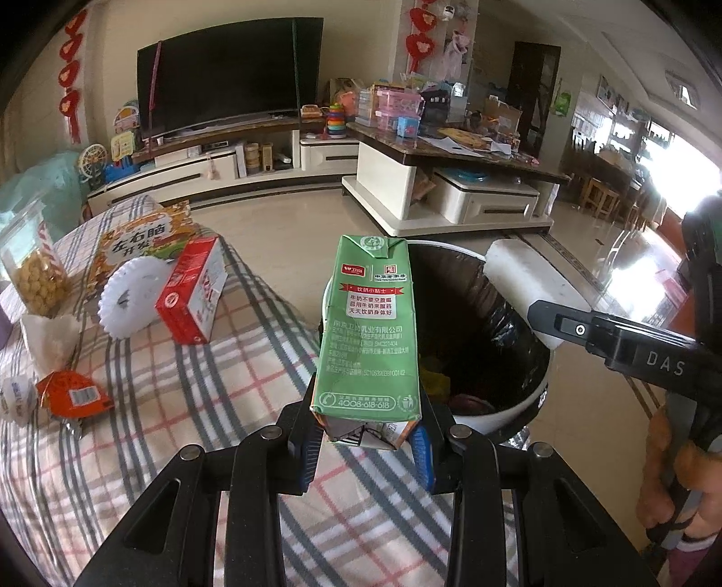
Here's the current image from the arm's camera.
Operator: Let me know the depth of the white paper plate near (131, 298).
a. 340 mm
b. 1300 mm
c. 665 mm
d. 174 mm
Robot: d
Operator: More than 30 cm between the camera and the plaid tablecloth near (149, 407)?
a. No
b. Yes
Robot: a
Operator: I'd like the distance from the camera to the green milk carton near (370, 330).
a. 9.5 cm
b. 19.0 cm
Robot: a
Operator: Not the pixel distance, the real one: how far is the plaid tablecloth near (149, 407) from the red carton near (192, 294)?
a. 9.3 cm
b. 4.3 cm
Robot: a
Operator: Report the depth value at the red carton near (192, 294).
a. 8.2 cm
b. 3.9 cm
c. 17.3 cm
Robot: c
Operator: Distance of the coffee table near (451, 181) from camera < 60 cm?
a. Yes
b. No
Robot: b
